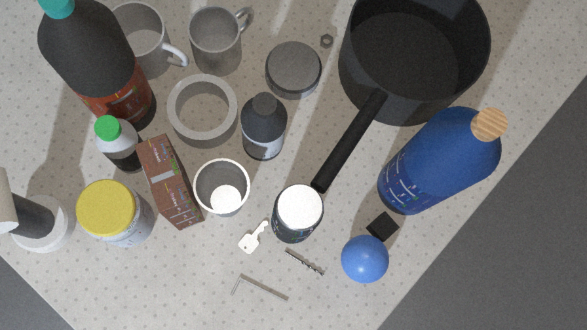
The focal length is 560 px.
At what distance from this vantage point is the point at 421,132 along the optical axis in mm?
616

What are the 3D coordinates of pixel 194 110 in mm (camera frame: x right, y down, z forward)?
(-149, -81, 835)

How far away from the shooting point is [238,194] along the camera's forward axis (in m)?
0.81

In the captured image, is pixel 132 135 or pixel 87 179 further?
pixel 87 179

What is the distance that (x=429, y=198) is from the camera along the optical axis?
2.254ft

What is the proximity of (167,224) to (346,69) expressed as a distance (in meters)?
0.34

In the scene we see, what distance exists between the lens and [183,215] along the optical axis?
27.25 inches

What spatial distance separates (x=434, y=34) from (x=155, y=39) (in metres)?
0.44

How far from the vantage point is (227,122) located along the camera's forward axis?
78.4cm

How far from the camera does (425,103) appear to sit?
74.3cm

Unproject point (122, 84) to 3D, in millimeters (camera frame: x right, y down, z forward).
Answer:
(-205, -97, 665)

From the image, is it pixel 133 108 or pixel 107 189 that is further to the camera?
pixel 133 108

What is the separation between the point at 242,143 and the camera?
812 mm

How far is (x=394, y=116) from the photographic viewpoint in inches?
31.86

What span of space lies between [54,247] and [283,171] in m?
0.33

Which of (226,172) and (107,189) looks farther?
(226,172)

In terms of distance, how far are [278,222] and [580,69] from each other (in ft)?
1.89
